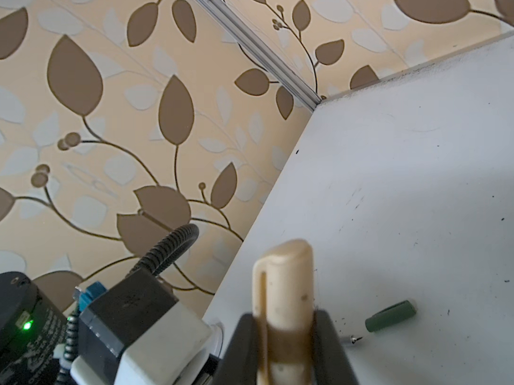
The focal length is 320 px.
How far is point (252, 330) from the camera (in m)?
0.087
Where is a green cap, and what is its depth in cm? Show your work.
Location: (391, 316)
Opposite edges: (366, 326), (414, 306)
Size in the image = √((414 - 366)² + (326 - 306)²) = 52 px
Physical size ≈ 5.7 cm
Depth = focal length × physical size / size in the image = 320 × 5.7 / 52 = 35.1 cm
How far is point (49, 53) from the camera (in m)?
0.639
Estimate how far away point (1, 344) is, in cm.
15.8
